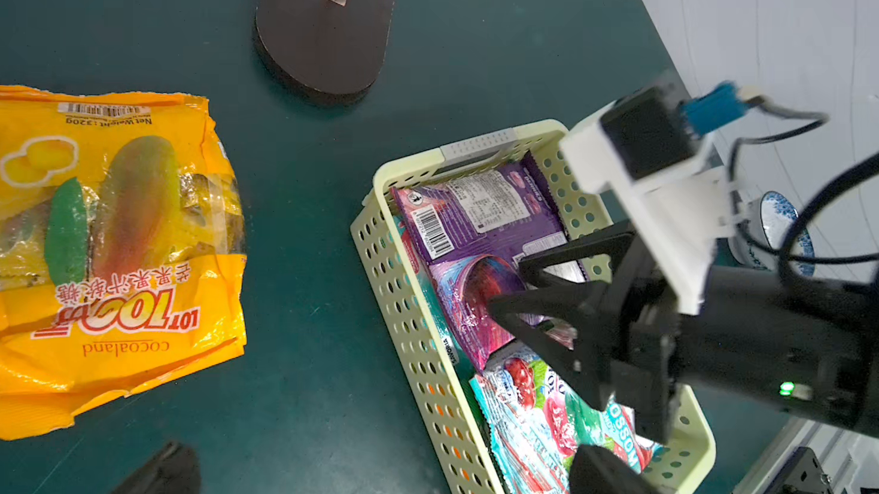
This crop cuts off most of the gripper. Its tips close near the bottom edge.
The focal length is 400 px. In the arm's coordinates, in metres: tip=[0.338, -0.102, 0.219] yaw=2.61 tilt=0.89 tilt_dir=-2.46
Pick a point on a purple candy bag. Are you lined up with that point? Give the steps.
Purple candy bag: pixel (476, 217)
Where the gripper would land if it went straight down: (264, 420)
Error right in the image: about 0.133 m
Error up in the image: about 0.134 m
Image right, in the arm's axes = (cos(yaw), sin(yaw)) = (cos(2.61), sin(2.61)) = (-0.862, 0.507)
Image up, in the arm's axes = (-sin(yaw), cos(yaw)) = (-0.507, -0.862)
Move = error right * image right + error up * image up = 0.133 * (-0.862, 0.507) + 0.134 * (-0.507, -0.862) = (-0.183, -0.048) m
New position = tip + move = (0.338, -0.102) + (-0.183, -0.048) = (0.155, -0.150) m
Length of the move = sqrt((-0.183)^2 + (-0.048)^2) = 0.189 m
Lined up (within 0.02 m)? 0.189 >= 0.02, so no
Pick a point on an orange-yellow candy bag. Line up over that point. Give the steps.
Orange-yellow candy bag: pixel (90, 253)
Where the gripper would land if it went straight down: (264, 420)
Error right in the image: about -0.107 m
Error up in the image: about 0.084 m
Image right, in the arm's axes = (cos(yaw), sin(yaw)) = (cos(2.61), sin(2.61)) = (-0.862, 0.507)
Image up, in the arm's axes = (-sin(yaw), cos(yaw)) = (-0.507, -0.862)
Move = error right * image right + error up * image up = -0.107 * (-0.862, 0.507) + 0.084 * (-0.507, -0.862) = (0.050, -0.127) m
New position = tip + move = (0.338, -0.102) + (0.050, -0.127) = (0.388, -0.229) m
Length of the move = sqrt(0.050^2 + (-0.127)^2) = 0.136 m
Lined up to begin with (within 0.02 m)? 0.136 >= 0.02, so no
